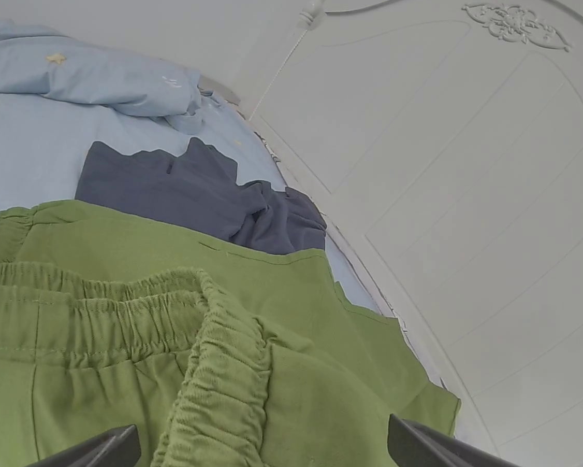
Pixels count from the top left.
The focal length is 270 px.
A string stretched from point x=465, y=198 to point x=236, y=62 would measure 55.7 inches.
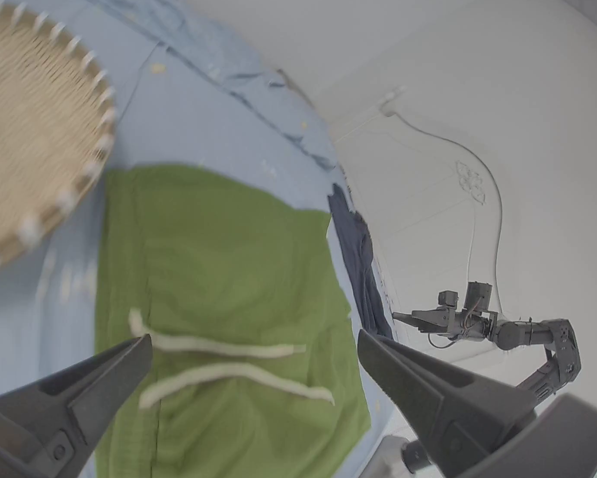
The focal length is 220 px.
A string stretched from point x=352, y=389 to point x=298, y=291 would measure 9.8 inches.
